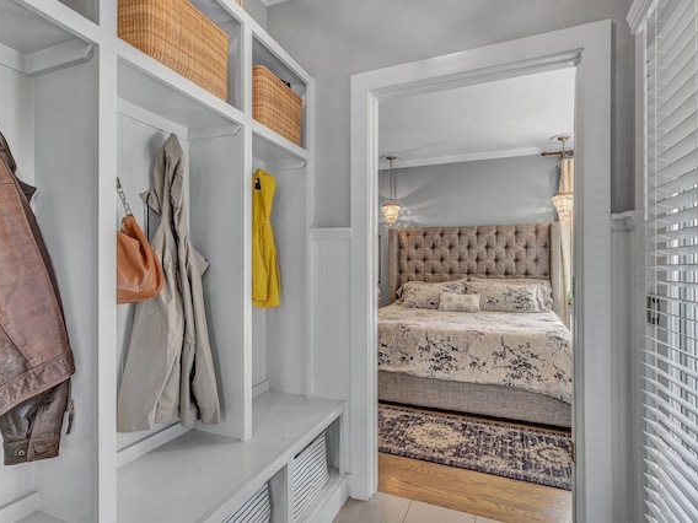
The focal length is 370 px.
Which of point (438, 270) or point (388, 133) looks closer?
point (388, 133)

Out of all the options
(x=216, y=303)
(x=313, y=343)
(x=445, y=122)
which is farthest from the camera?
(x=445, y=122)

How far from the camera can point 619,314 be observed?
138cm

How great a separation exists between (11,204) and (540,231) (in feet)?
15.5

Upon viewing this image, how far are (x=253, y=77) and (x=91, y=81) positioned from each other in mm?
745

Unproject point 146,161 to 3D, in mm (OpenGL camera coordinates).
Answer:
(-748, 371, -1405)

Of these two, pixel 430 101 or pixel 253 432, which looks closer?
pixel 253 432

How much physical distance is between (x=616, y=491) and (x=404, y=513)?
872mm

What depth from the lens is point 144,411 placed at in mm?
1221

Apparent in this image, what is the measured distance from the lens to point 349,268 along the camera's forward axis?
71.8 inches

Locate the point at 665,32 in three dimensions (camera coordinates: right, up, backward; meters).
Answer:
(0.91, 0.66, -1.05)

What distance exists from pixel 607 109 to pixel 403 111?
7.50ft

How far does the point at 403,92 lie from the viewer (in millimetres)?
1795

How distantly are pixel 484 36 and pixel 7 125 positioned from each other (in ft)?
5.66

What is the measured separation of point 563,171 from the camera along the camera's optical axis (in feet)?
14.1

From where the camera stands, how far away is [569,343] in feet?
8.77

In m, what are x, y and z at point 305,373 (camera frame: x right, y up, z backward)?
(-0.22, -0.57, -1.90)

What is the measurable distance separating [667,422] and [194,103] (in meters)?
1.72

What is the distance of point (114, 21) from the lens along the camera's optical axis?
0.98 metres

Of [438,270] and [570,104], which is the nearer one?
[570,104]

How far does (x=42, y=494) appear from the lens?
1.03 meters

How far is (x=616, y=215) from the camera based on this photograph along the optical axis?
1.37 m

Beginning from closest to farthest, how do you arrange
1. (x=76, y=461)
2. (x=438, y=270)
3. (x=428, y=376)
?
(x=76, y=461) < (x=428, y=376) < (x=438, y=270)
